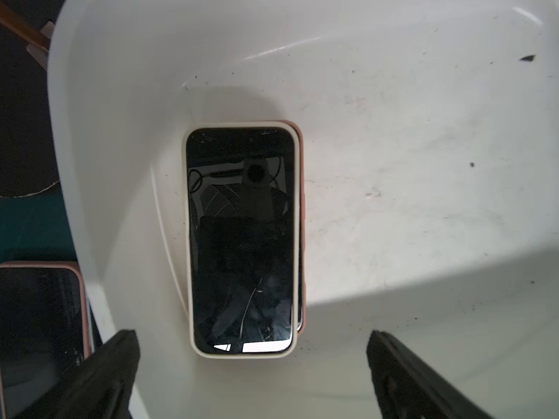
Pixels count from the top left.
- the cream-cased phone breadth: 7.5 centimetres
- approx. length of the cream-cased phone: 14.6 centimetres
- the storage box vs the cream-cased phone farther: the storage box
